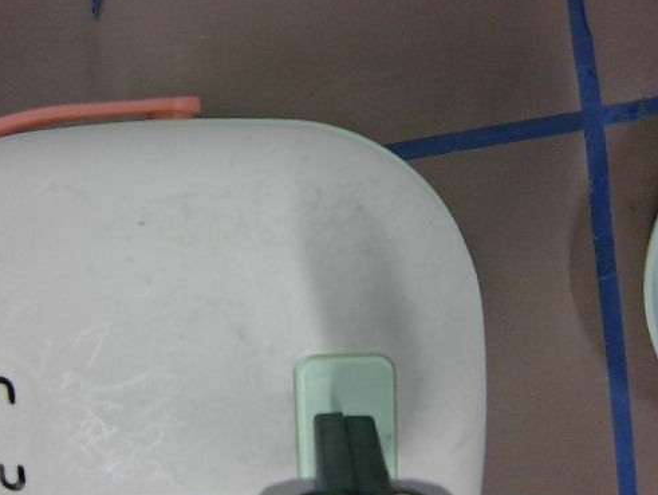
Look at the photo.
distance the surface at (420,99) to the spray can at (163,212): not in this picture
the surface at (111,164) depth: 16 centimeters
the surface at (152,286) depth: 16 centimeters
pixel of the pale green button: (322,391)
